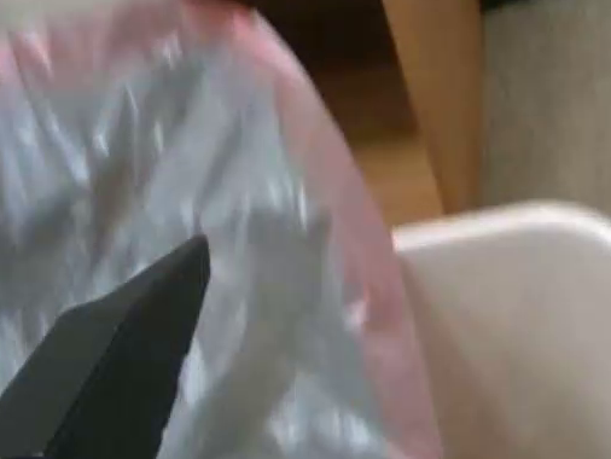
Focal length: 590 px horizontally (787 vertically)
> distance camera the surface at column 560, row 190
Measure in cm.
54.6 centimetres
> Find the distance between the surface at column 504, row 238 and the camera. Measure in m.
0.209 metres
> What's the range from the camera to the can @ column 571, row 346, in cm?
22.2 centimetres
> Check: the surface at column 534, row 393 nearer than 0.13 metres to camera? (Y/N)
N
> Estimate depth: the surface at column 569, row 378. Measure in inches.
9.2 inches
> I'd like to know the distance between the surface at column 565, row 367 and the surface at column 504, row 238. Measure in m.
0.058 metres
